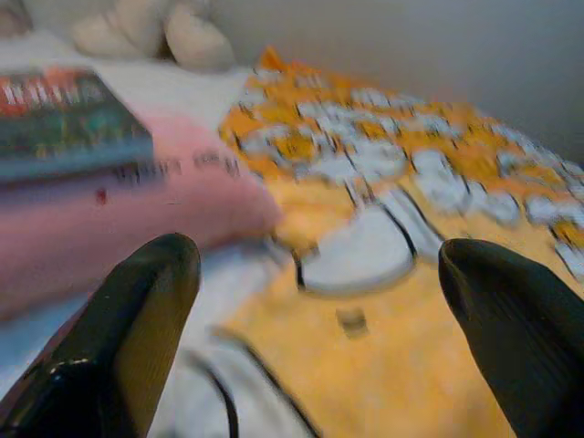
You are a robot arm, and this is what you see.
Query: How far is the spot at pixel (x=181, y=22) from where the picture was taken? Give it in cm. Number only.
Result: 109.2
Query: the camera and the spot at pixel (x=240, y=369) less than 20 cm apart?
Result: No.
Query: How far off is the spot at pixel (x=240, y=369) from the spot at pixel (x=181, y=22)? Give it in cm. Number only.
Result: 111.3
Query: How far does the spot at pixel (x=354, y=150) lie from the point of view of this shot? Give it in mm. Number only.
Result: 701
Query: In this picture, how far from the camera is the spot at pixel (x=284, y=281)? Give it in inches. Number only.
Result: 12.3
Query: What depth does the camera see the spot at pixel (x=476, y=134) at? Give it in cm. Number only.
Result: 92.5
